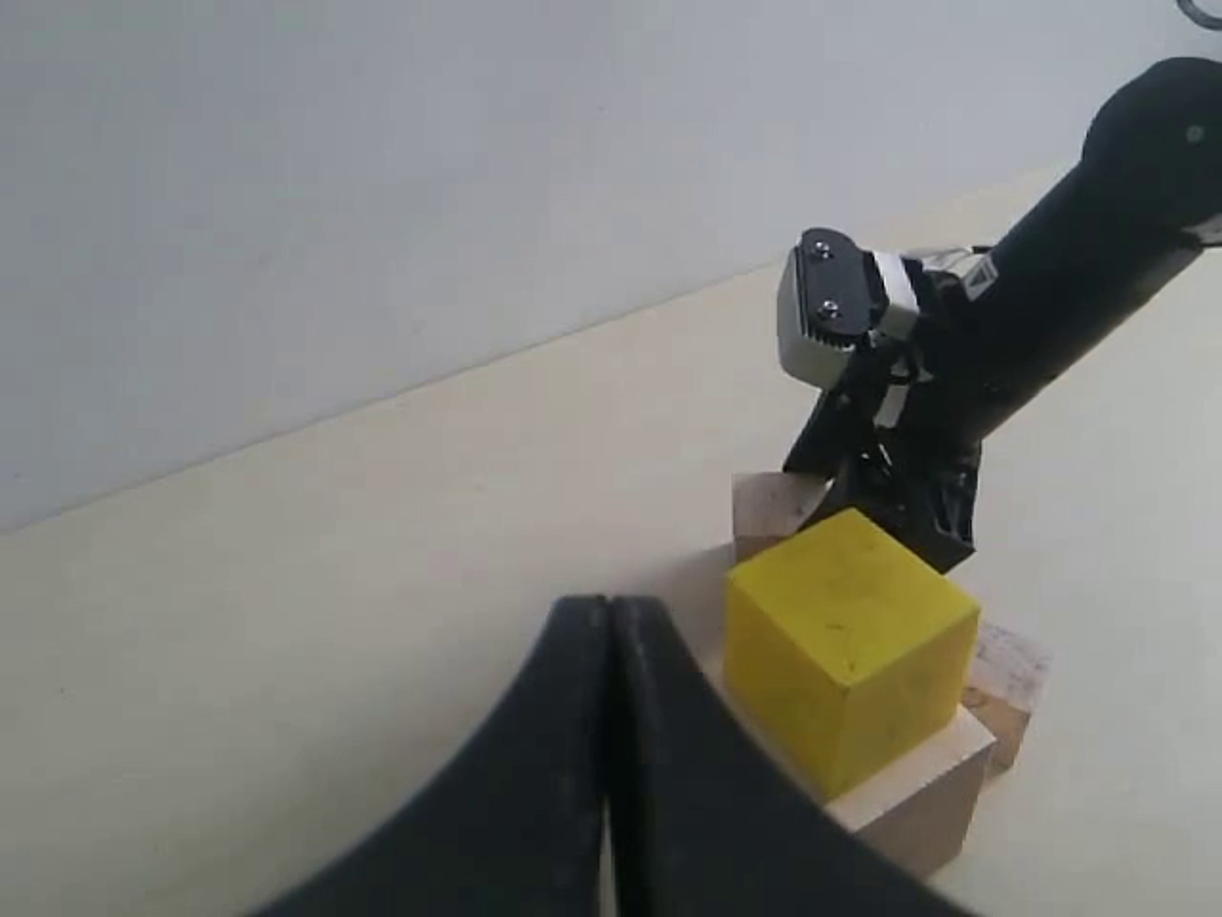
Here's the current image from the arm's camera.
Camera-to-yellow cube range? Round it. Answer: About 30 centimeters.
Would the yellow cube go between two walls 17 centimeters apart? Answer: Yes.
